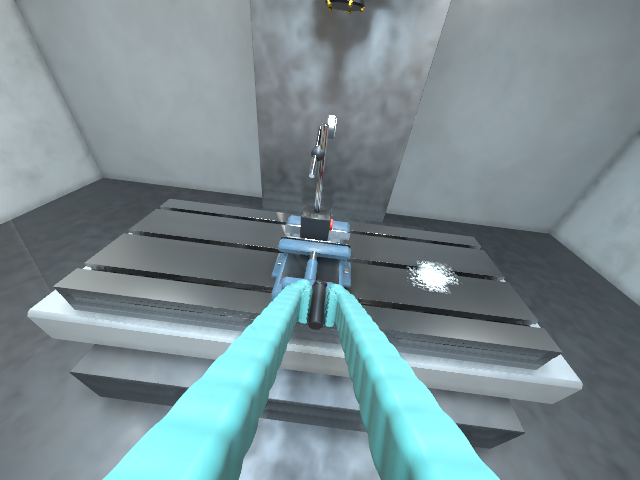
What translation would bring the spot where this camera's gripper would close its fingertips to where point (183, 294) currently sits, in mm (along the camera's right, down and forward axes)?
(-274, 31, 170)

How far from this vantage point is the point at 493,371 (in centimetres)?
48.1

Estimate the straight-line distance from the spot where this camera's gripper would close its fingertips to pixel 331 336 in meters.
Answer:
0.219

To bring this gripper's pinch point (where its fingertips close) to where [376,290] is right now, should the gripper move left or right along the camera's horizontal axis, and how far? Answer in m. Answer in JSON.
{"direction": "right", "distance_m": 0.131}

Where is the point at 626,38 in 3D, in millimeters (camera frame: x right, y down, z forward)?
(1242, -816, 928)

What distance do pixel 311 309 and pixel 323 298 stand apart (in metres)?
0.023

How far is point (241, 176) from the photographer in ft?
4.668

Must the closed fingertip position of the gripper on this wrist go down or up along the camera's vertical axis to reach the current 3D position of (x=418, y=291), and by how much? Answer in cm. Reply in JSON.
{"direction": "down", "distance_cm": 4.0}

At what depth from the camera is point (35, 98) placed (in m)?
1.128

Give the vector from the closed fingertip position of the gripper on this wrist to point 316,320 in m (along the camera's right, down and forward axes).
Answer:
(-0.002, 0.015, -0.025)

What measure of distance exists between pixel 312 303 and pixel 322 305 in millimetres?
13

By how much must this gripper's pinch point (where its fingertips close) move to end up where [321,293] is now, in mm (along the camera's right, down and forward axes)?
(4, -8, 8)

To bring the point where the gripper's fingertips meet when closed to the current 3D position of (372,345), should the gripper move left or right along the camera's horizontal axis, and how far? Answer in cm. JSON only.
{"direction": "right", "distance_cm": 3.3}

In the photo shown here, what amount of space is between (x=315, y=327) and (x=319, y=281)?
2.53 inches

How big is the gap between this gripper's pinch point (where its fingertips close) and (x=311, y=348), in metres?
0.244

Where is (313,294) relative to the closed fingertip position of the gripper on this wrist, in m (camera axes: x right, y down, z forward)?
(-0.006, -0.007, 0.009)

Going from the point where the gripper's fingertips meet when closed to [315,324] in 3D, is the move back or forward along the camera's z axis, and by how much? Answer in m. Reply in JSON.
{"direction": "back", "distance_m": 0.023}

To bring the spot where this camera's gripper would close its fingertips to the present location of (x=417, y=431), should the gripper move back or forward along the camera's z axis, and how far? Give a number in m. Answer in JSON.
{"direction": "back", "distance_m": 0.220}

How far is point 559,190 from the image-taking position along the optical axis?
131.3 centimetres

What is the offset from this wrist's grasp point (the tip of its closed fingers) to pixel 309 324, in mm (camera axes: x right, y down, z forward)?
(-10, 21, -22)
